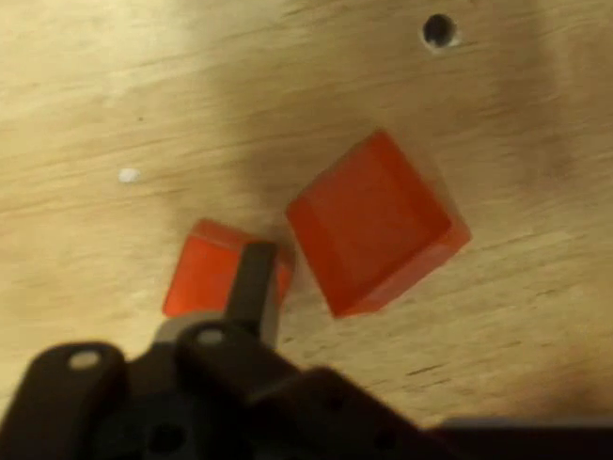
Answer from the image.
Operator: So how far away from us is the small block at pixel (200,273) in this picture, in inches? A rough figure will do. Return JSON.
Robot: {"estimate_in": 8}
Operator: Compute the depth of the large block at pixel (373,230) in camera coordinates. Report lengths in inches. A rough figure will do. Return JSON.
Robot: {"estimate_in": 7}
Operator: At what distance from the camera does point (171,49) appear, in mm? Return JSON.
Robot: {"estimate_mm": 200}
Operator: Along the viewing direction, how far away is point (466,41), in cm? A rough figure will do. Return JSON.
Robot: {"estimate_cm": 20}
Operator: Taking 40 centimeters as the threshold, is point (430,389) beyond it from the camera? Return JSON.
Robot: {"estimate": false}
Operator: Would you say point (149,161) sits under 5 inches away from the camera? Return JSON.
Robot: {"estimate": false}
